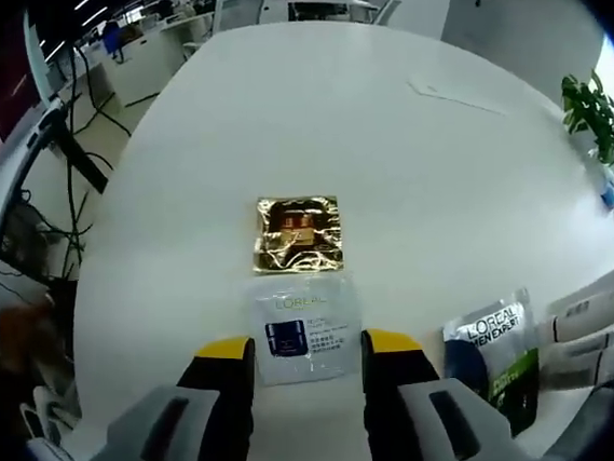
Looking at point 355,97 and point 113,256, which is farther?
point 355,97

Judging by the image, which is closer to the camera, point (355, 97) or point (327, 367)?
point (327, 367)

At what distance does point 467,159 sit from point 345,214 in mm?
178

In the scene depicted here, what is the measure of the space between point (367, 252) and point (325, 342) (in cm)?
7.1

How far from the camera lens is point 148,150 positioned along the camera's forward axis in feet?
0.741

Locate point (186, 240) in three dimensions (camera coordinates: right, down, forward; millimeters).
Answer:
(-99, 8, 169)

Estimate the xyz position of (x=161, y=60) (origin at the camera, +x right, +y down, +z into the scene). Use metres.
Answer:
(-1.392, -1.610, 1.376)

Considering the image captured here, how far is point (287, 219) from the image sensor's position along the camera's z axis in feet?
0.574

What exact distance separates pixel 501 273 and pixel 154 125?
0.453 m

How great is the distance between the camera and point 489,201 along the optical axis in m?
0.184

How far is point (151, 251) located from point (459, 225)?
272 millimetres

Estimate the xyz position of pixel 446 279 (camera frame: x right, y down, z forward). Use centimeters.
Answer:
(10.8, 3.8, 15.0)

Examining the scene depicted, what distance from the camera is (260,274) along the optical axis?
0.156m

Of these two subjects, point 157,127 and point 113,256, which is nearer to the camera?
point 113,256

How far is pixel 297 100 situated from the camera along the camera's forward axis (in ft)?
0.833

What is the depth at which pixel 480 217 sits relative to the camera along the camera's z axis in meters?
0.175

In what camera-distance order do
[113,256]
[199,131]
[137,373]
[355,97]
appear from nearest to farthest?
[137,373]
[113,256]
[199,131]
[355,97]

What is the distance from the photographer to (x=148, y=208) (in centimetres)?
18.4

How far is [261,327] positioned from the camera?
139 millimetres

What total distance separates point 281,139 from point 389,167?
0.110m

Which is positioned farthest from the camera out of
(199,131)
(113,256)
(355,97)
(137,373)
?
(355,97)

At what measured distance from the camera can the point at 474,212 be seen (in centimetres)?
17.8

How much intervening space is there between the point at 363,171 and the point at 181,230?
0.550 ft
